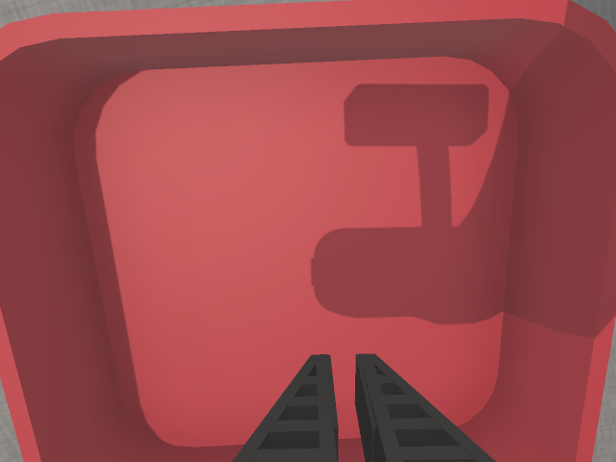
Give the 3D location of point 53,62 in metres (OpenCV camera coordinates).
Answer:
(-0.099, -0.066, 0.152)

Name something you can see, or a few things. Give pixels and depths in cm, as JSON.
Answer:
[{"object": "bin", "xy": [305, 220], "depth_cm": 22.1}]

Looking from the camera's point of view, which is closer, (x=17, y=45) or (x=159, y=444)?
(x=17, y=45)

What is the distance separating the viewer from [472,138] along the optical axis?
212 mm

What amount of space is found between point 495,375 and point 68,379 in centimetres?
24.6

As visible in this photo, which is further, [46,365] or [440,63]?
[440,63]

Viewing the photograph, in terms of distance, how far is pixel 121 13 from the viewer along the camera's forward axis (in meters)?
0.13

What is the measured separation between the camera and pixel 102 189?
214 mm

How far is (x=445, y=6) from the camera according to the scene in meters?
0.13

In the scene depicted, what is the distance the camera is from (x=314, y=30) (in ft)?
0.45

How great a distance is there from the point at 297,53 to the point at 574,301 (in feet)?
0.55

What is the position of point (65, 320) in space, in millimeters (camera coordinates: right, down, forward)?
(-121, 45, 195)

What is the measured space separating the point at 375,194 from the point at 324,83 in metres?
0.07

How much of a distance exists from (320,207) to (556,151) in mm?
117

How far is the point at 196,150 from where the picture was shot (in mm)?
210

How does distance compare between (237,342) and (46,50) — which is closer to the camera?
(46,50)

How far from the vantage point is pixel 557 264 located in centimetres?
18.5

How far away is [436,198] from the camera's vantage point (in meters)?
0.22
